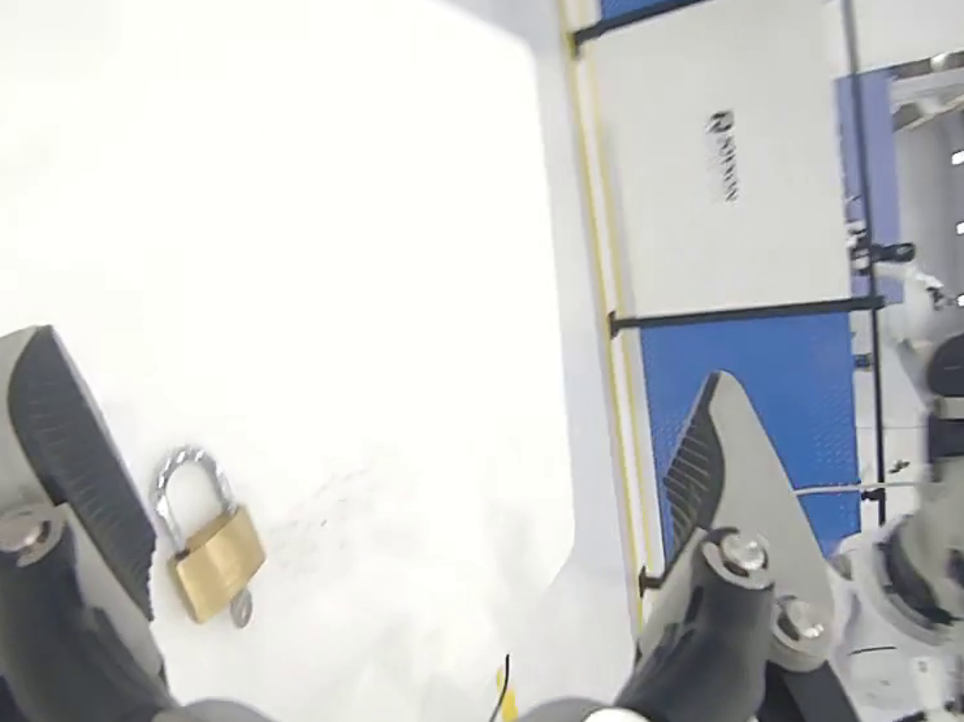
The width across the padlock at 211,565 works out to 40 mm.
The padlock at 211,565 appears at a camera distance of 289 mm.
